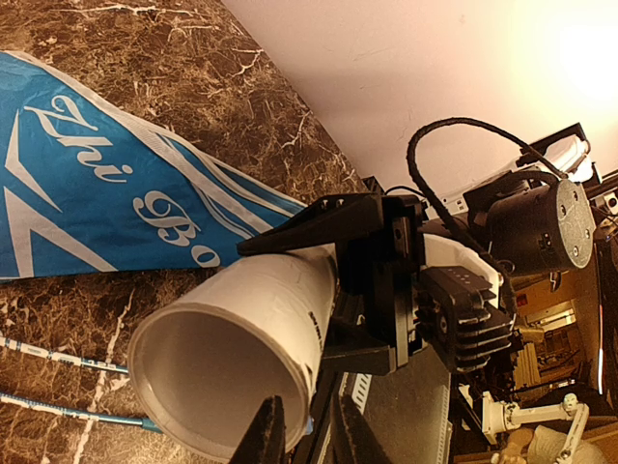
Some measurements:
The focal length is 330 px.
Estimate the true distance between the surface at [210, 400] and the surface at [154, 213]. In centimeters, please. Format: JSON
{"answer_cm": 21.8}
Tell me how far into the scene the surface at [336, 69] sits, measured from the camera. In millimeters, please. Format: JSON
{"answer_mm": 699}
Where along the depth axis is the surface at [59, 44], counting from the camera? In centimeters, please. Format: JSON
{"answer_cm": 27.3}
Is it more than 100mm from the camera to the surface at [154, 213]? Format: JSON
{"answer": true}
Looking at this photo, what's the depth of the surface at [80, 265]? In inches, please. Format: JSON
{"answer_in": 8.8}
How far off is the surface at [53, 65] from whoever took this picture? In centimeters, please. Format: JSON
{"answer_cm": 26.4}
